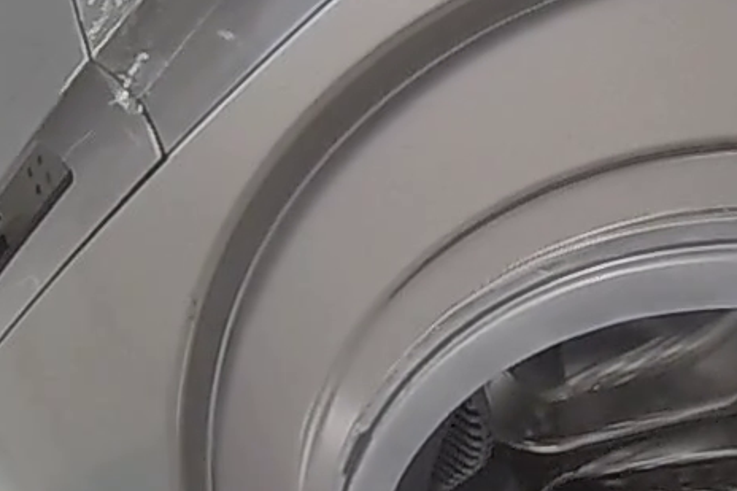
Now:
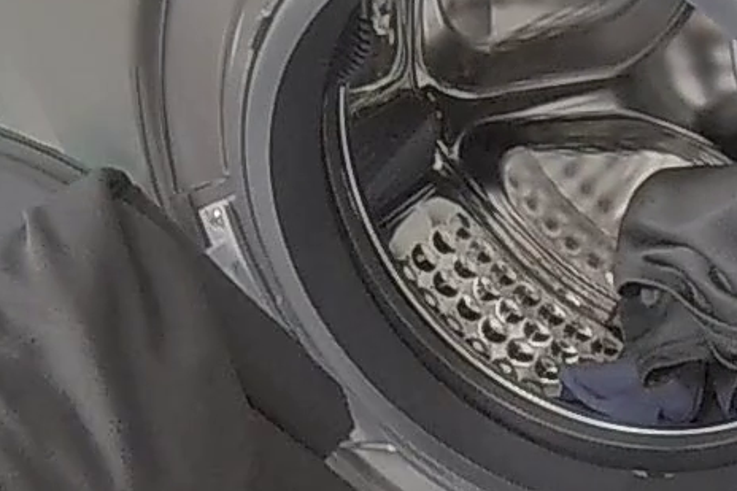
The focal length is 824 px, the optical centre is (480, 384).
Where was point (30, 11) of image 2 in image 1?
[38, 417]
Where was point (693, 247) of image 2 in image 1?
out of view
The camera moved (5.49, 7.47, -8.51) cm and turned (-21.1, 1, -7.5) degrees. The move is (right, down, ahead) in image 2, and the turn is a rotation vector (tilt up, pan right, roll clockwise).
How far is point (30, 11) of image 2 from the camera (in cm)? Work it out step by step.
Match in image 1: (38, 417)
Lens distortion: too large to triangulate
Depth ≈ 41.0 cm
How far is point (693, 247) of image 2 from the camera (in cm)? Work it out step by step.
Match in image 1: out of view, so can't triangulate
Depth ≈ 43.0 cm
